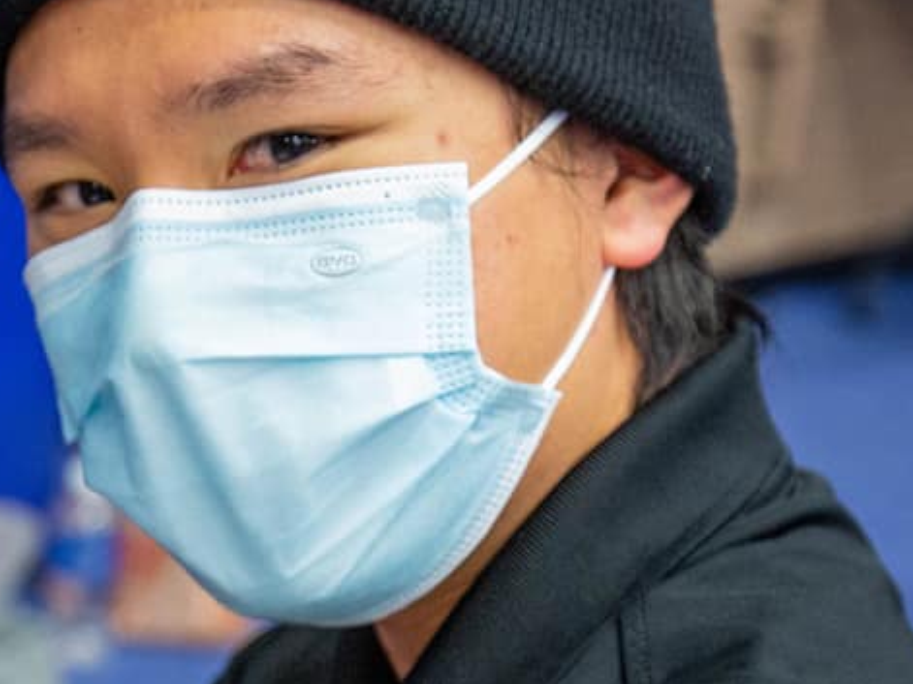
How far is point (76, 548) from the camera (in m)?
3.45
